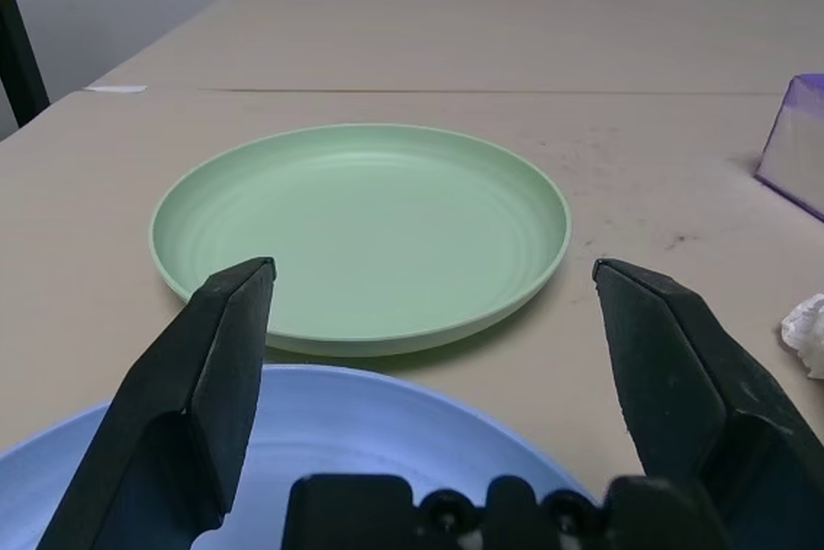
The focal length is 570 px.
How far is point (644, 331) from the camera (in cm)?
10.2
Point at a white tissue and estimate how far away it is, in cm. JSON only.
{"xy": [821, 328], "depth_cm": 19.8}
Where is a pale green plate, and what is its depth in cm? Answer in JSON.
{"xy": [409, 235], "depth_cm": 28.0}
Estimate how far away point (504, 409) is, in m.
0.195
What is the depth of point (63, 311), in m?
0.239
